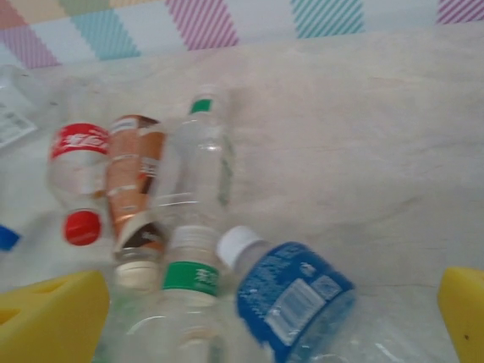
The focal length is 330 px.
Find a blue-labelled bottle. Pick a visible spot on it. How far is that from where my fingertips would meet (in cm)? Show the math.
Where the fingertips would meet: pixel (272, 286), depth ≈ 9.3 cm
Blue-labelled bottle: pixel (288, 295), depth ≈ 17.9 cm
Ahead = object depth − fingertip depth = 17.9 − 9.3 = 8.6 cm
Right of the fingertips ≈ 1.0 cm
Down from the fingertips ≈ 3.8 cm
Straight-line distance = √(ahead² + right² + down²) = √(8.6² + 1.0² + 3.8²) = 9.5 cm
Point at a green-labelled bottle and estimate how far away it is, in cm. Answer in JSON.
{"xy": [191, 283], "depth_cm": 21.9}
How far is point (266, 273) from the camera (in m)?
0.19
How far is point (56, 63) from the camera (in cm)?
59.6
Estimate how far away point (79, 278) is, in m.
0.08
